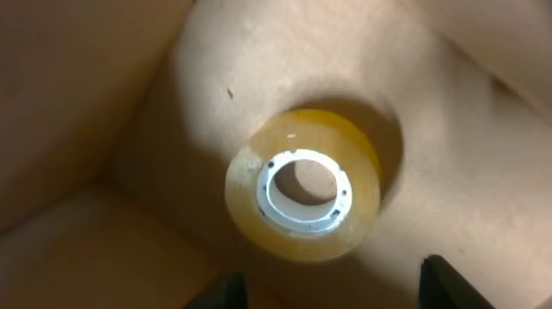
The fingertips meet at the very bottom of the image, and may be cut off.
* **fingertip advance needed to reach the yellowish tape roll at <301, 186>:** 2.6 inches
